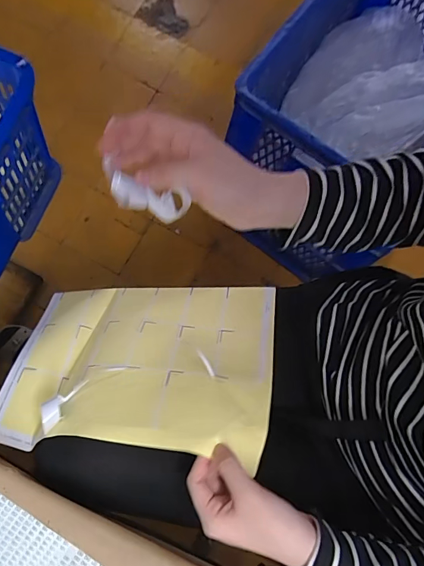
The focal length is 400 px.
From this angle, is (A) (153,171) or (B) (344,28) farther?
(B) (344,28)

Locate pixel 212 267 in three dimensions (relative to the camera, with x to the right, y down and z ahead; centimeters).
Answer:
(-1.2, -2.2, 124.9)

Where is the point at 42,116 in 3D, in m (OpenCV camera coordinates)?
(-0.548, -0.496, 1.345)

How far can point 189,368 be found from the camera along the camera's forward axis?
42.5 centimetres

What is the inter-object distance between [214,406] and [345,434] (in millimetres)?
143

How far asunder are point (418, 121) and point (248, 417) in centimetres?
90.4

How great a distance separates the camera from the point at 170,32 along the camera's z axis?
156.1cm

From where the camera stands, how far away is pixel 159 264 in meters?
1.22

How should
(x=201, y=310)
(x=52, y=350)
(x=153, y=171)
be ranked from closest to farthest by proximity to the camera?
(x=153, y=171), (x=52, y=350), (x=201, y=310)

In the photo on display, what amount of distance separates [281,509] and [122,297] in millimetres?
342

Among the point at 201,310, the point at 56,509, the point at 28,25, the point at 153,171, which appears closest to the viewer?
the point at 56,509

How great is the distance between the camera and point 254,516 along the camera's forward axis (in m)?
0.30

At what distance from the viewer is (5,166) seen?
0.53m

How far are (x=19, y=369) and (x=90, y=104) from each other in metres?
1.20

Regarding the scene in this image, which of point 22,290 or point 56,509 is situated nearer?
point 56,509

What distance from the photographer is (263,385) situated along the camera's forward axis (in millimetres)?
416

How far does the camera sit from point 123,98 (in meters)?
1.47

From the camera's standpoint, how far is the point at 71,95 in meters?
1.37

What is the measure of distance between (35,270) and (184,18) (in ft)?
3.27

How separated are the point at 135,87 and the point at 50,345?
1.22 metres

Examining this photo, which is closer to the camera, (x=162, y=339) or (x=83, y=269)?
(x=162, y=339)

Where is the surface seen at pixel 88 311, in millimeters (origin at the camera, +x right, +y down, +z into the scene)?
(-170, 45, 531)

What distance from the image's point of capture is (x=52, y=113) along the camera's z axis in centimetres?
135.0
